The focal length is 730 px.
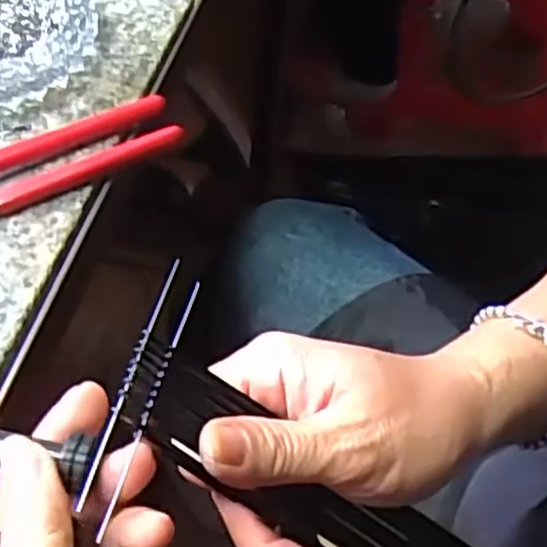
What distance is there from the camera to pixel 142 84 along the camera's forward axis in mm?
421

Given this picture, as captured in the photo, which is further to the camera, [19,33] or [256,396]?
[19,33]

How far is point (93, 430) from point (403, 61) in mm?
1244

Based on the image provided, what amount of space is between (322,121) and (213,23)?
0.383 metres

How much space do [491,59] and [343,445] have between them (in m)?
1.396

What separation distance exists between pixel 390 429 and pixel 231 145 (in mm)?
1043

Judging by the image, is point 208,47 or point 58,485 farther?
point 208,47

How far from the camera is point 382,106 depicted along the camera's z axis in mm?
1450

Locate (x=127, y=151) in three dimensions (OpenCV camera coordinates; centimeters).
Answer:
(-7.7, -6.4, 37.6)

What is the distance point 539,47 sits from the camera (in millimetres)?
1533

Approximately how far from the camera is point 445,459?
26.0 centimetres

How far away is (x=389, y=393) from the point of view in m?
0.260

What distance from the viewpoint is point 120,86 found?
41.9 centimetres

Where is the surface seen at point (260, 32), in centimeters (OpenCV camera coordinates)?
(-2.0, -40.0, 118.6)

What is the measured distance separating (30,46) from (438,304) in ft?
1.043

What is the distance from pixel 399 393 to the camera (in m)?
0.262

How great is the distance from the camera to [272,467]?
0.239m

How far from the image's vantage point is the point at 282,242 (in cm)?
53.7

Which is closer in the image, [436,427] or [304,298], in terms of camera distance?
[436,427]

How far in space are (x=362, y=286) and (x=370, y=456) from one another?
268 mm

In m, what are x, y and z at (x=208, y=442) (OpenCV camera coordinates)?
(-0.020, 0.051, 0.229)

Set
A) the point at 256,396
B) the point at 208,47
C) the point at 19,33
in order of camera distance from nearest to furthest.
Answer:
the point at 256,396 < the point at 19,33 < the point at 208,47

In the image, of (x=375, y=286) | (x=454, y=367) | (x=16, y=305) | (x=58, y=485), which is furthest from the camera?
(x=375, y=286)
